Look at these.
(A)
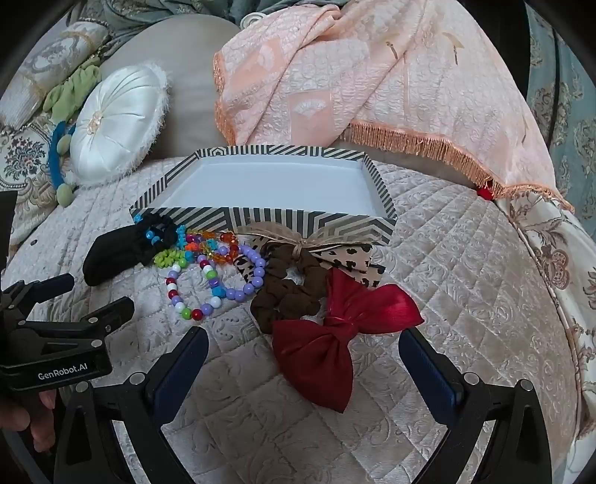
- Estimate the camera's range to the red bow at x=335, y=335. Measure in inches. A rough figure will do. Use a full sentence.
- The image puts the red bow at x=335, y=335 at a depth of 6in.
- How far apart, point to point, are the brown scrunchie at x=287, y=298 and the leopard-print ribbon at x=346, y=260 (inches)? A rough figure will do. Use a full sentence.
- distance from the brown scrunchie at x=287, y=298 to the leopard-print ribbon at x=346, y=260 is roughly 2in
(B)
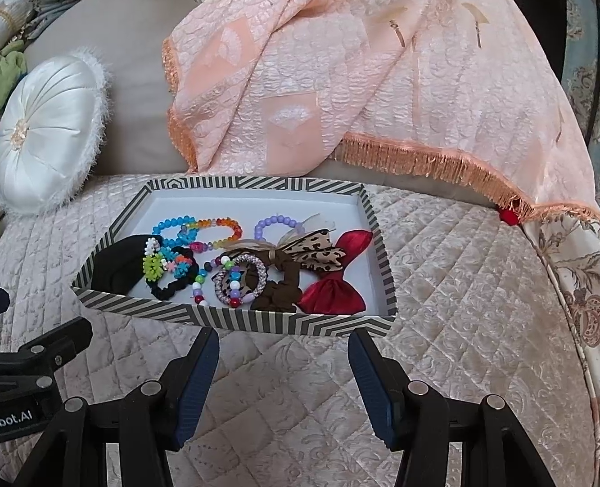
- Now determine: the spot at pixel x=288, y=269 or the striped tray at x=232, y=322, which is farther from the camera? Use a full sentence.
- Of the spot at pixel x=288, y=269 and the striped tray at x=232, y=322, the more remote from the camera is the spot at pixel x=288, y=269.
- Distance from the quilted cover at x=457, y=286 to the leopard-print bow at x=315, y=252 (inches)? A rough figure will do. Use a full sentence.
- The Euclidean distance from the leopard-print bow at x=315, y=252 to the quilted cover at x=457, y=286 measures 7in.
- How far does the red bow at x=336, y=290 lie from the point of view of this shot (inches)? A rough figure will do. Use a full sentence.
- The red bow at x=336, y=290 lies at roughly 10in from the camera.
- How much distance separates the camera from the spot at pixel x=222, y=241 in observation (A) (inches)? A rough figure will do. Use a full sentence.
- The camera's distance to the spot at pixel x=222, y=241 in observation (A) comes out to 9in.
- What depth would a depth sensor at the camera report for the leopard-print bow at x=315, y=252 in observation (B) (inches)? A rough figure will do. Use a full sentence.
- The camera's distance to the leopard-print bow at x=315, y=252 in observation (B) comes out to 11in.
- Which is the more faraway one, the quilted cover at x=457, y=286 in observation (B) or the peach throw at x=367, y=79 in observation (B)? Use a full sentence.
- Checking the quilted cover at x=457, y=286 in observation (B) against the peach throw at x=367, y=79 in observation (B), the farther from the camera turns out to be the peach throw.
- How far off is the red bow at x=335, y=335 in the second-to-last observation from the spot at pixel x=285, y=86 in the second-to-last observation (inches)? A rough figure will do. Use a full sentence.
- Between the spot at pixel x=285, y=86 in the second-to-last observation and the red bow at x=335, y=335 in the second-to-last observation, the distance is 20in.
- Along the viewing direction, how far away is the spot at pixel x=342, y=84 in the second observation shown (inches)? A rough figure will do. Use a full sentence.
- The depth of the spot at pixel x=342, y=84 in the second observation shown is 15in.
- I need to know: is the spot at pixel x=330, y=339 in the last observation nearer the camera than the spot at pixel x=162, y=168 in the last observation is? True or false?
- True
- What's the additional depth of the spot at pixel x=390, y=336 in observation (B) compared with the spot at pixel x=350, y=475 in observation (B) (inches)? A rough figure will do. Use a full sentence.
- The depth gap between the spot at pixel x=350, y=475 in observation (B) and the farther spot at pixel x=390, y=336 in observation (B) is 4in.
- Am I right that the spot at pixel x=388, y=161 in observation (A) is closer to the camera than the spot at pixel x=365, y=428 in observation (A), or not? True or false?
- False
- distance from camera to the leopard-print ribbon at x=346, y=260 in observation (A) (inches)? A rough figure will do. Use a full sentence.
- From where the picture was taken, the leopard-print ribbon at x=346, y=260 in observation (A) is about 7in away.
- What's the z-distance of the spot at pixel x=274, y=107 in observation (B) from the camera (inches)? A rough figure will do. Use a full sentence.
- The distance between the lens and the spot at pixel x=274, y=107 in observation (B) is 16in.
